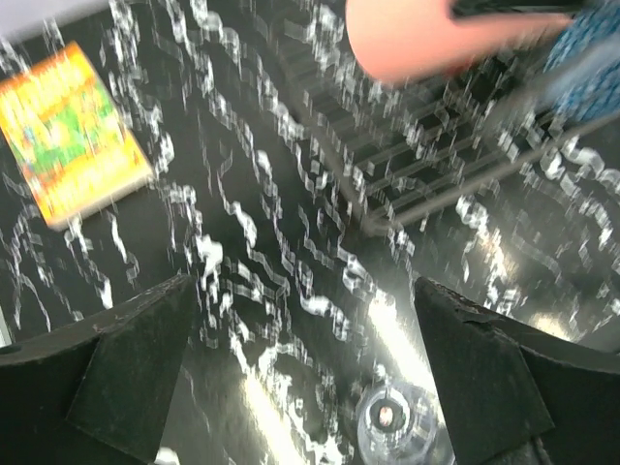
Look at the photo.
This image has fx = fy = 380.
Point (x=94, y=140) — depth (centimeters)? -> 45.1
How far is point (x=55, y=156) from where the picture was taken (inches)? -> 17.6
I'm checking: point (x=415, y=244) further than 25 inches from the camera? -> no
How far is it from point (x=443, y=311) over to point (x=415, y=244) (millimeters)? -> 335
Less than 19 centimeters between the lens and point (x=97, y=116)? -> no
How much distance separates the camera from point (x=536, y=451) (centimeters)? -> 7.3
